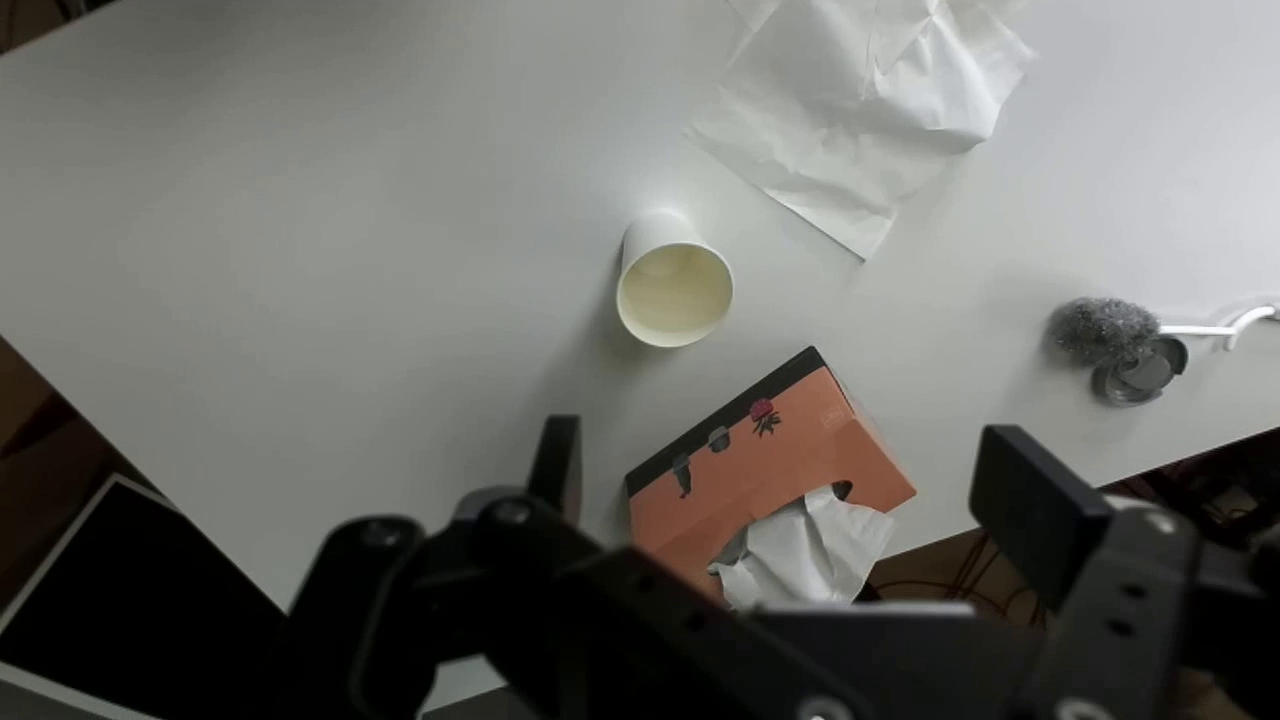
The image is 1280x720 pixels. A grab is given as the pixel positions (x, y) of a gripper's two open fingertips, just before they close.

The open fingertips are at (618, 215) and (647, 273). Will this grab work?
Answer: Yes

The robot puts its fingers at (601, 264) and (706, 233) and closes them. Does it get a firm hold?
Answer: No

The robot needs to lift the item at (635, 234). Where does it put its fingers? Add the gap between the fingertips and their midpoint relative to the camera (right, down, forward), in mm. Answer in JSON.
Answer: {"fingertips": [[607, 252], [694, 228]], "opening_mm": 67, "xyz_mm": [5, -92, 545]}

